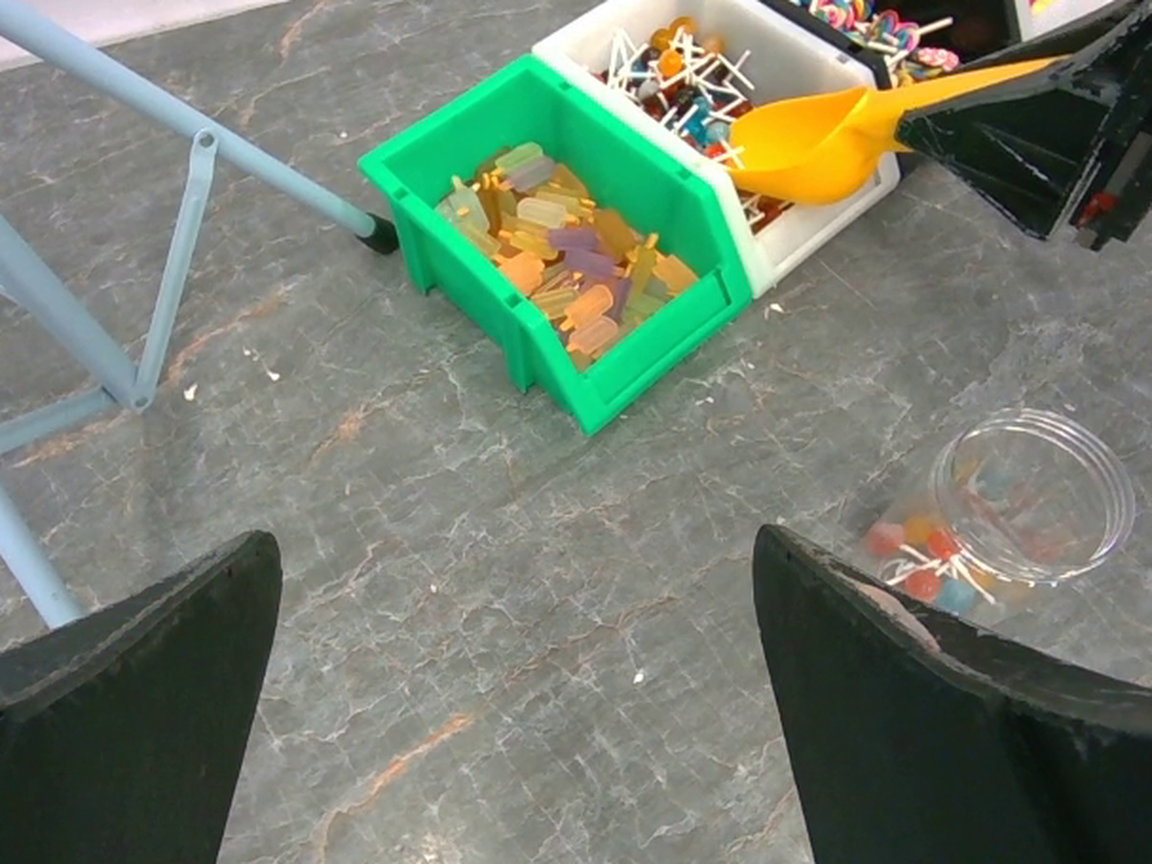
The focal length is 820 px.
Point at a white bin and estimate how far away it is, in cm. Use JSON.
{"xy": [798, 67], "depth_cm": 45.6}
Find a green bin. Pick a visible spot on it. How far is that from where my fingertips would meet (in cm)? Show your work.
Where the fingertips would meet: at (512, 548), depth ≈ 14.9 cm
Green bin: at (524, 105), depth ≈ 45.9 cm
Forward = object depth - fingertip depth = 45.9 - 14.9 = 31.0 cm
Right of the fingertips ≈ 0.3 cm
Down from the fingertips ≈ -20.9 cm
Total distance = √(forward² + right² + down²) = √(31.0² + 0.3² + (-20.9)²) = 37.4 cm
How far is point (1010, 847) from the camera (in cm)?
7.1
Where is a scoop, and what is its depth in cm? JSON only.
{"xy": [815, 139], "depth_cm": 39.0}
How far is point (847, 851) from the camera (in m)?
0.107
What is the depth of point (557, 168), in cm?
47.5
